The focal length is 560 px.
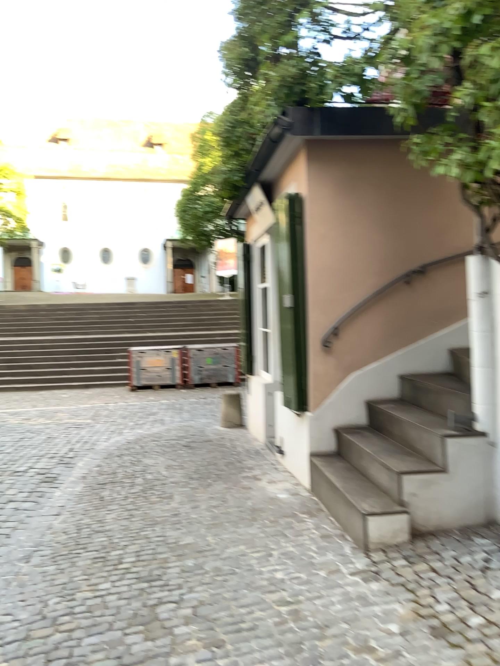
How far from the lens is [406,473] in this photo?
10.2 feet

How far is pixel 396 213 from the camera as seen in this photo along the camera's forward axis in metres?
4.28

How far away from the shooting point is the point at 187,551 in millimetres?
3229

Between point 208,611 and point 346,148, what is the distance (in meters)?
3.26

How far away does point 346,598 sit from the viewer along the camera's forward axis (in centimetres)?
249

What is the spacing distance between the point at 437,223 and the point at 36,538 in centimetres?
370

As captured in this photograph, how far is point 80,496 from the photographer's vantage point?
4531 mm

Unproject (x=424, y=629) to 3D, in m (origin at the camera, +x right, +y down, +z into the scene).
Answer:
(0.69, 1.19, 2.17)

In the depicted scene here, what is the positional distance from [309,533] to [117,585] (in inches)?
45.3

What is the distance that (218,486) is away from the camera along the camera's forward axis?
14.7 ft

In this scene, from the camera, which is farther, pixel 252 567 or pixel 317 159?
pixel 317 159

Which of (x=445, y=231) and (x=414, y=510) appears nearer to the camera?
(x=414, y=510)

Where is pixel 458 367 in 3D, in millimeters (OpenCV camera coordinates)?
(1594, 313, 4227)

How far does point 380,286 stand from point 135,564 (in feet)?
8.52

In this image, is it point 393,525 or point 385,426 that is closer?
point 393,525

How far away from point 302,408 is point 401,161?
2047 mm

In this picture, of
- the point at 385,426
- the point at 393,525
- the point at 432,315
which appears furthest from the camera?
the point at 432,315

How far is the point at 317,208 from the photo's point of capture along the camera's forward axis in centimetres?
420

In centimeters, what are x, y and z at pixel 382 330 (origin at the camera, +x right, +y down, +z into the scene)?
(103, 4, 428)

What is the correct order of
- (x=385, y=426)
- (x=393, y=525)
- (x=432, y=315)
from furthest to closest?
(x=432, y=315), (x=385, y=426), (x=393, y=525)

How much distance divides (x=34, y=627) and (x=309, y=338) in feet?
8.33

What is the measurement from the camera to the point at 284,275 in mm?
4379

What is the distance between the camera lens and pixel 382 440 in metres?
3.89
